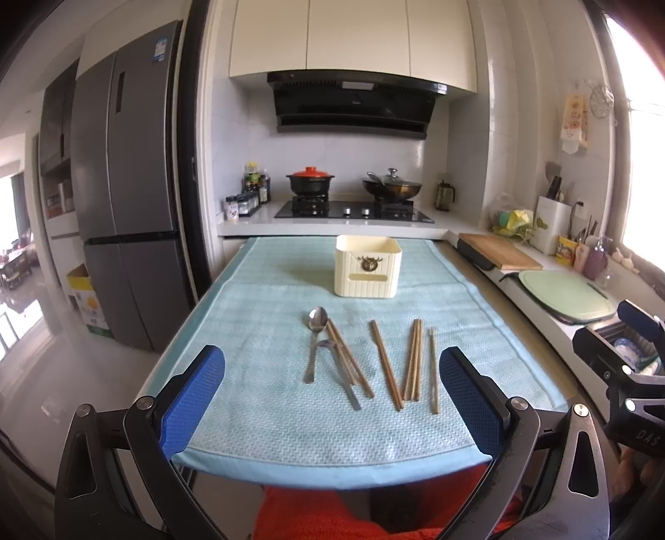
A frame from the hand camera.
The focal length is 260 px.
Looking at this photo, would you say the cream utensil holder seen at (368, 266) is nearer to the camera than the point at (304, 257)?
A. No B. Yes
B
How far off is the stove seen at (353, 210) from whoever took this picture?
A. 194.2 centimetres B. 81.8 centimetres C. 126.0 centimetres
C
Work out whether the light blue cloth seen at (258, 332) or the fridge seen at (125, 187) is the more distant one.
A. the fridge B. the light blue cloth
A
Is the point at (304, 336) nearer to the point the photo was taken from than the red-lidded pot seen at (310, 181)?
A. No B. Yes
B
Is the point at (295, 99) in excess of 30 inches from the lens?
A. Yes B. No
A
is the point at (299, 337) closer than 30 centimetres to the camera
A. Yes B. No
B
